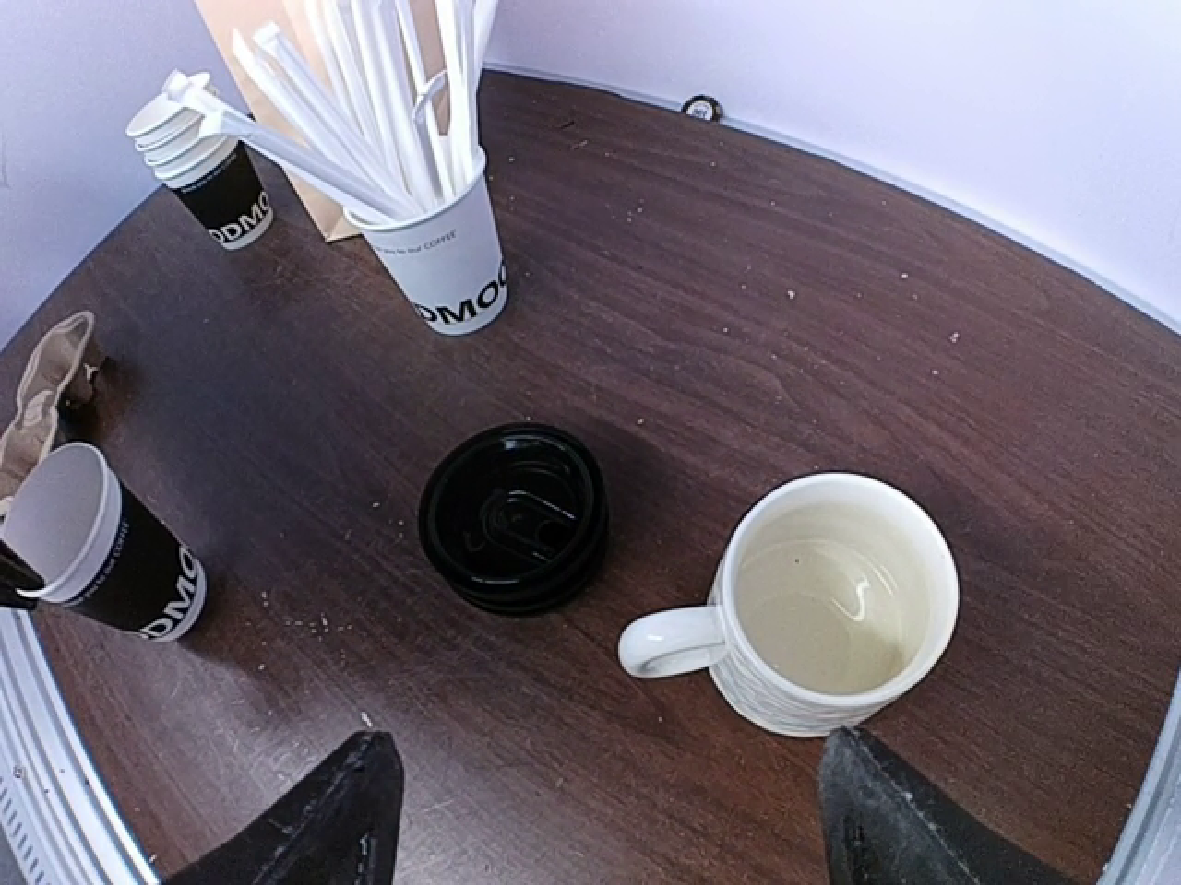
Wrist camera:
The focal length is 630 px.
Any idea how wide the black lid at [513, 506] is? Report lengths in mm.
Approx. 89mm.
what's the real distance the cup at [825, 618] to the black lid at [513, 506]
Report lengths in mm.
Approx. 160mm.
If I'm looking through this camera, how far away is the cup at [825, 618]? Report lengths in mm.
Approx. 276mm.
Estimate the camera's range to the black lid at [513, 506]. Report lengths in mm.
Approx. 303mm.
